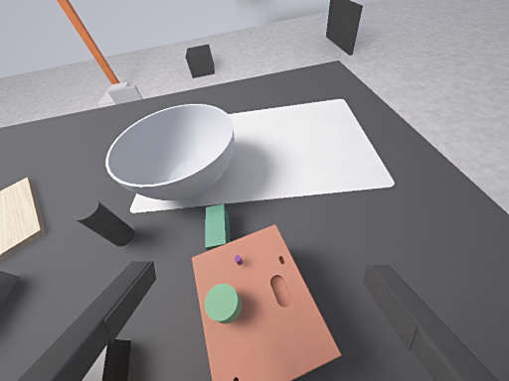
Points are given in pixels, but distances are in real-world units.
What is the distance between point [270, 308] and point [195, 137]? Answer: 31.8 cm.
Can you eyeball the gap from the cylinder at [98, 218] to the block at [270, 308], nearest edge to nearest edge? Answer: 13.6 cm.
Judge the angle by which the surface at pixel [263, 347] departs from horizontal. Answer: 0 deg.
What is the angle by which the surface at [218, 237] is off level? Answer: 0 deg.
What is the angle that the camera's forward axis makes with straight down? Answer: 39 deg.
